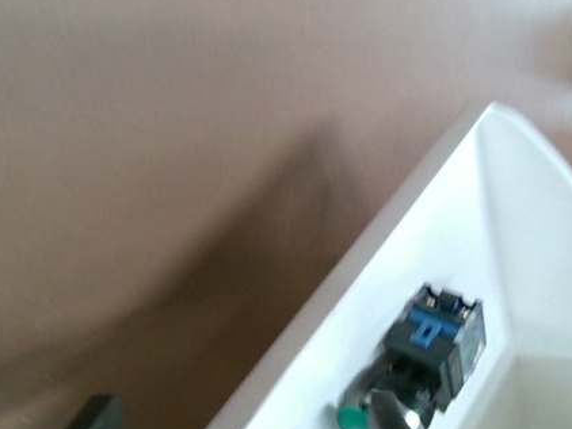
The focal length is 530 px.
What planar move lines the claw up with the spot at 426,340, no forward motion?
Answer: Right: 7.5 centimetres and up: 0.1 centimetres.
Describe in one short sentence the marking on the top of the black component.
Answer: It has a bright blue, roughly H-shaped marking or piece on it.
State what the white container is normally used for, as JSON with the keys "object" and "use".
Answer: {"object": "white container", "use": "holding or storing items"}
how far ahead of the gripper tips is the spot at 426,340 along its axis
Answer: 6.5 centimetres.
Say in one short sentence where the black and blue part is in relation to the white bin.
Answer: The black and blue part is inside the white bin.
